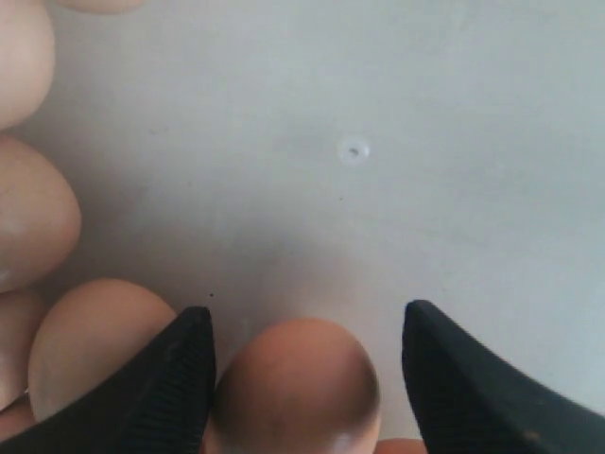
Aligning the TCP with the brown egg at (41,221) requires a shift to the left.
